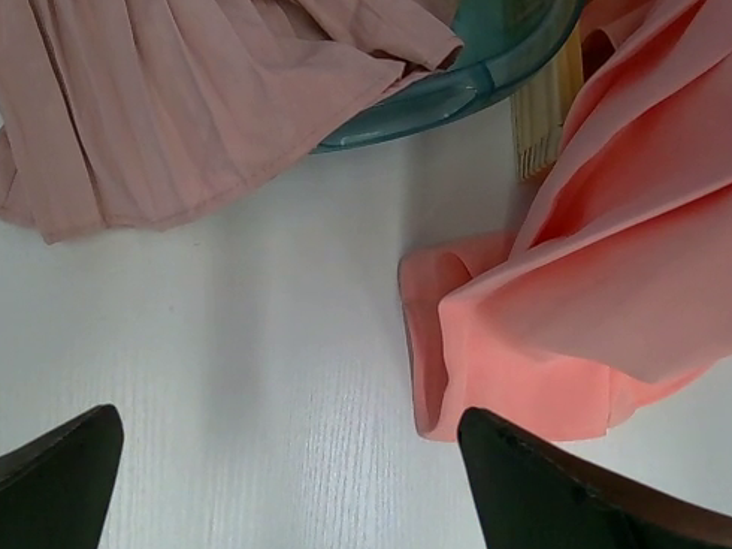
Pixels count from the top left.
1. How far apart are the fingertips and the dusty-pink cloth at (x=637, y=274)? Tell me briefly.
About 15.1 centimeters from the dusty-pink cloth at (x=637, y=274).
2. How far apart are the fingertips and the teal bin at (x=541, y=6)? Tell me briefly.
About 27.8 centimeters from the teal bin.
